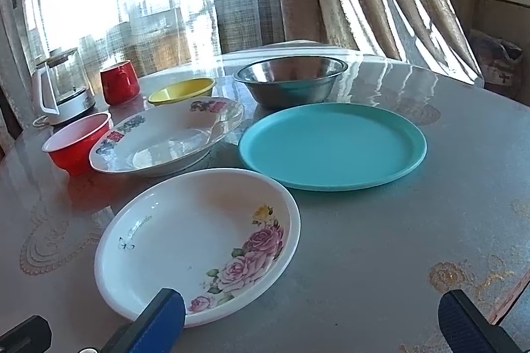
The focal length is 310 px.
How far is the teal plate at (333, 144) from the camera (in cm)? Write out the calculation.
Real size ≈ 20.2 cm
Edge pixels: (238, 147), (427, 147)
Size in pixels = 427 - 238 = 189 px
Distance = focal length · real size / size in pixels = 310 · 20.2 / 189 = 33.1 cm
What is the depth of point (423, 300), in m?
0.178
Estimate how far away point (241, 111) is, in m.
0.350
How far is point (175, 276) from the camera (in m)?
0.195
